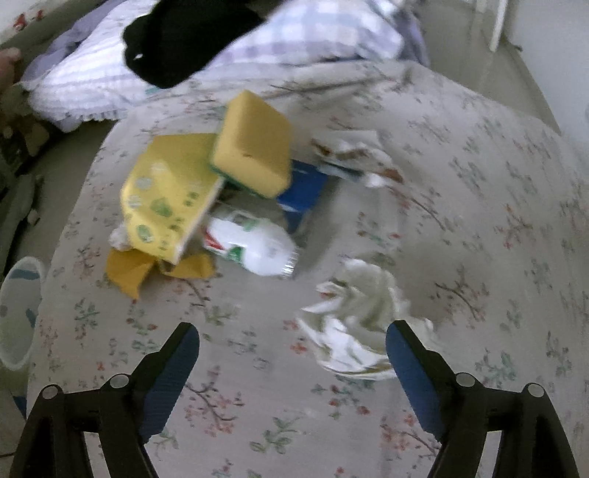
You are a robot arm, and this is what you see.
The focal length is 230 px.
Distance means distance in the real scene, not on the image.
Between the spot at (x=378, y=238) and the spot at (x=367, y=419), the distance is 14.4 centimeters.
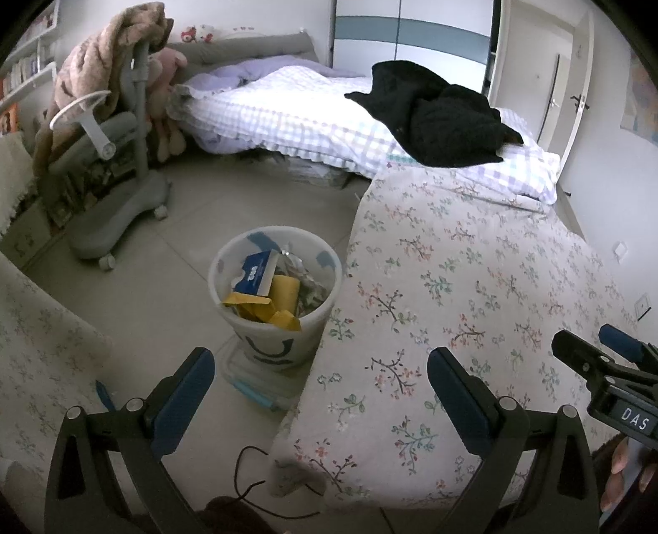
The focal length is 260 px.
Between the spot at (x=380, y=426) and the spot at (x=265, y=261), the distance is 24.9 centimeters.
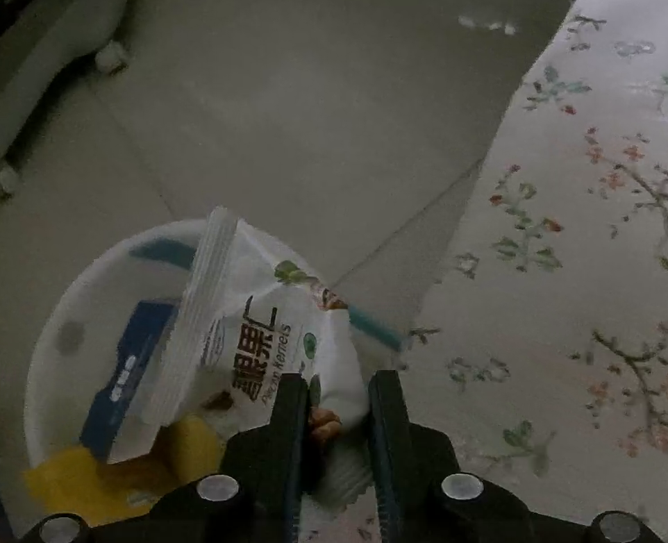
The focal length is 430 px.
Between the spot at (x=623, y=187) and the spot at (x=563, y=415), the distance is 10.9 centimeters.
